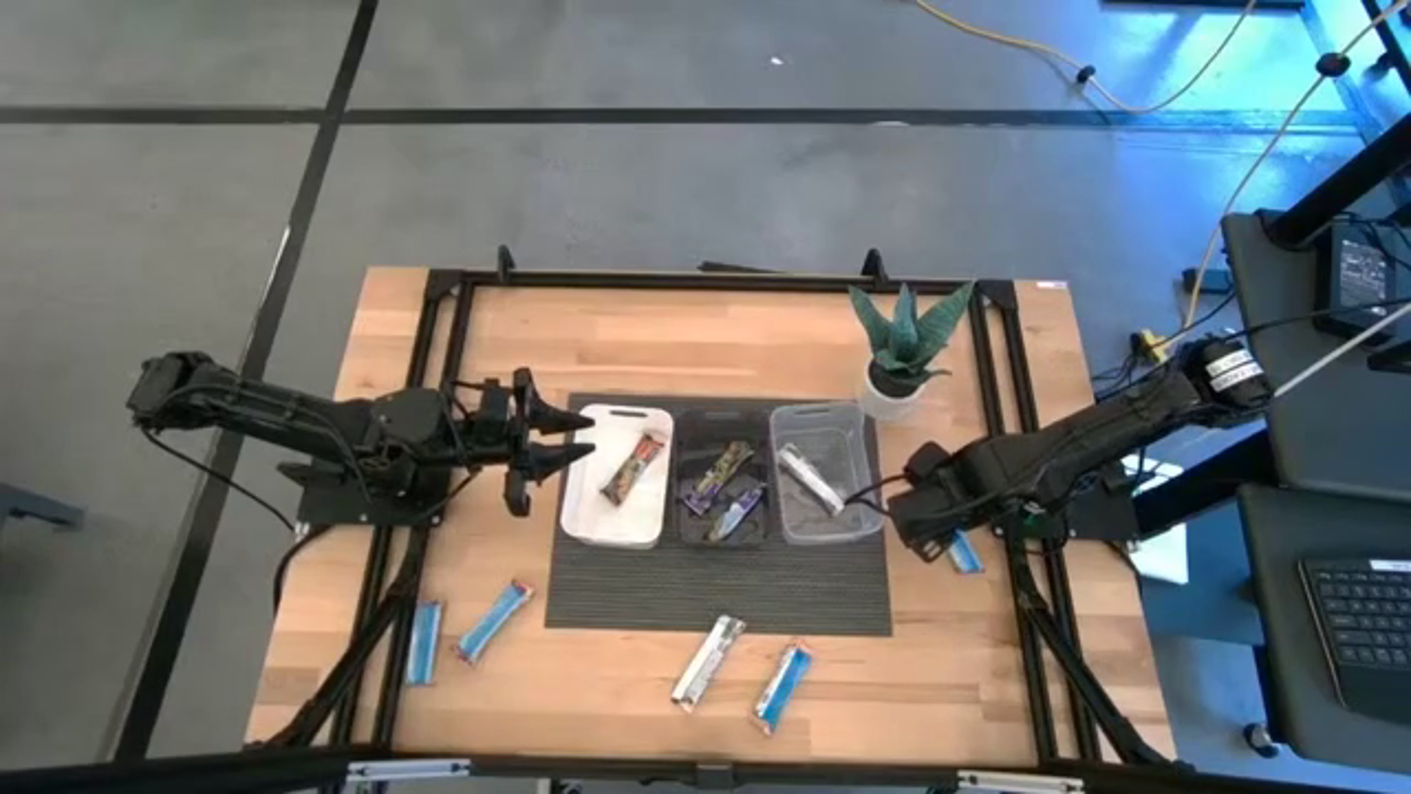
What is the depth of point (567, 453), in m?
0.81
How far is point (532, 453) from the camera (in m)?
0.79
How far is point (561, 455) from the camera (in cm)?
80.9
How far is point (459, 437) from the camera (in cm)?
80.0
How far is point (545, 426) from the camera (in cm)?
85.5
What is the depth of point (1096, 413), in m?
0.71
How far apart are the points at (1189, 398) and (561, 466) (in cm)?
65.8
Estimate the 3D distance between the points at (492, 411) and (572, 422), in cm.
11.3
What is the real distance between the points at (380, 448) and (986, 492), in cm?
66.7
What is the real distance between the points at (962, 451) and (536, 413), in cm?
48.7
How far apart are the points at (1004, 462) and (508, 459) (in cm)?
54.6
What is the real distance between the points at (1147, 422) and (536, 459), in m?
0.63
